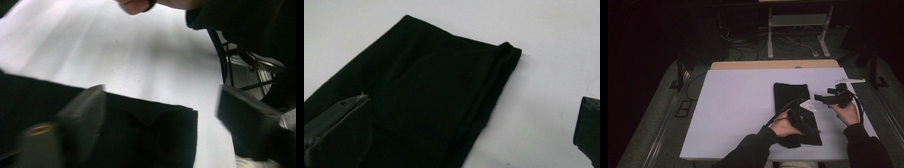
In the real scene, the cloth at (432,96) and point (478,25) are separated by 4.7 inches, point to point.
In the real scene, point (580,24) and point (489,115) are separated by 5.8 inches, point to point.
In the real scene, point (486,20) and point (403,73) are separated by 5.0 inches, point to point.
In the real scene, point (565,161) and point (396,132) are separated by 5.7 inches, point to point.
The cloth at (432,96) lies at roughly 8.4 inches from the camera.
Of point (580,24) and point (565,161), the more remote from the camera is point (580,24).
